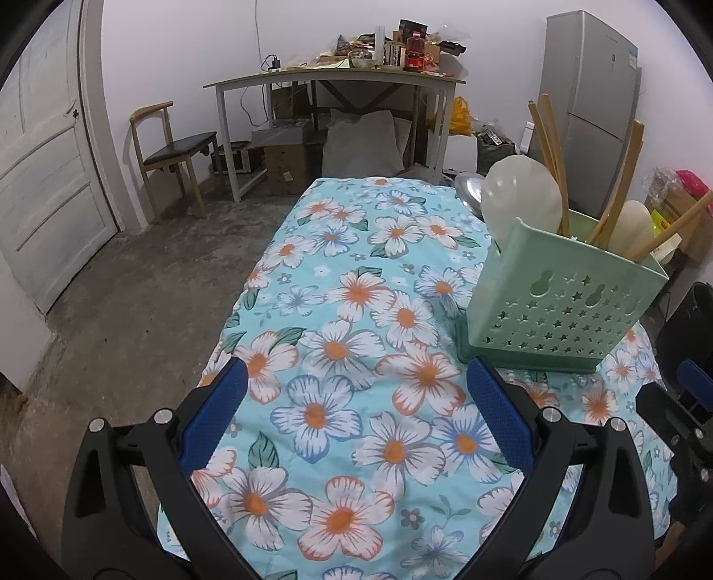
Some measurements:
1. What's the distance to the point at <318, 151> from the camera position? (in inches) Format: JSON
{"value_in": 57}
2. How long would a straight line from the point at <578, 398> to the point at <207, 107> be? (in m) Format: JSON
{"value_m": 2.33}
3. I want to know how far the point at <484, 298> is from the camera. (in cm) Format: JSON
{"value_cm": 20}
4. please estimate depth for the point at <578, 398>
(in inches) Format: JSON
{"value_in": 7}
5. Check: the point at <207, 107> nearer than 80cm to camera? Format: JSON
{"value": false}
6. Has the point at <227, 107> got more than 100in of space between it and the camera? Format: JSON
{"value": false}
